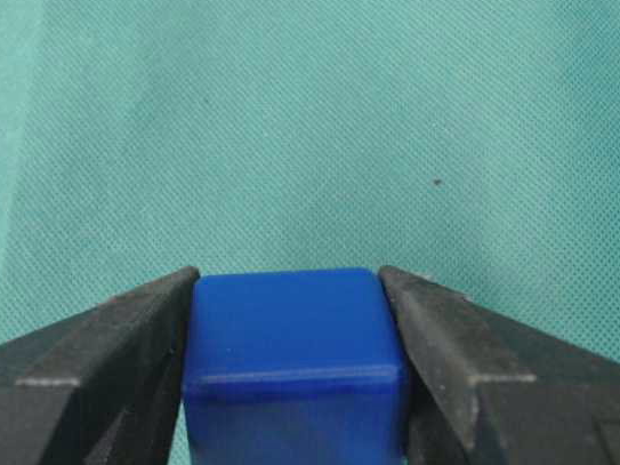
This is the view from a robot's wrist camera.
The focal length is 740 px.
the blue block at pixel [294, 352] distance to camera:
13 cm
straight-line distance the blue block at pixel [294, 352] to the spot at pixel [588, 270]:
10 cm
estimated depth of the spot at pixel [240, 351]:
13 cm
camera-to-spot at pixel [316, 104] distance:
22 cm
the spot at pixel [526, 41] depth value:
22 cm
